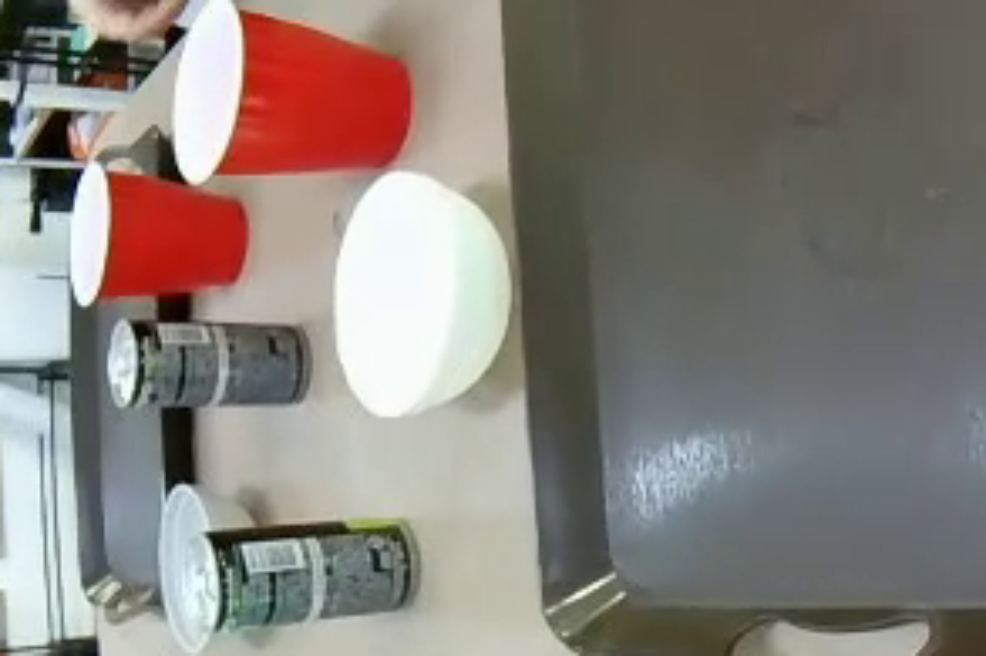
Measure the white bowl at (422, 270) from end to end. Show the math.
Real size ~ 10.4 cm
Edges: (422, 176), (422, 408)
Size in pixels = 408 - 176 = 232 px
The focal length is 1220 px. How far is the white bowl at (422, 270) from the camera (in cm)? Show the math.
Depth = focal length * real size / size in pixels = 1220 * 10.4 / 232 = 54.7 cm
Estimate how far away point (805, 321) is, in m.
0.417
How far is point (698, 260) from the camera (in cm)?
45.8
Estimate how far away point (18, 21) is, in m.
2.432
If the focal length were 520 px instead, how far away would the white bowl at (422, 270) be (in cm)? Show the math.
Depth = focal length * real size / size in pixels = 520 * 10.4 / 232 = 23.3 cm
